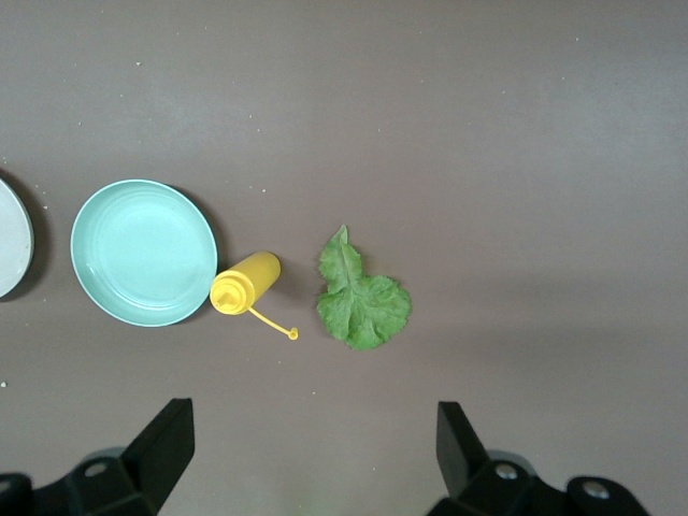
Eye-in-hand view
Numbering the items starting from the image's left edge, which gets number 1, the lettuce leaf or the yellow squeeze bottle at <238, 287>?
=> the yellow squeeze bottle
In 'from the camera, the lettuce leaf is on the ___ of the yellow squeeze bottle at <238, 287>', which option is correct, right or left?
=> right
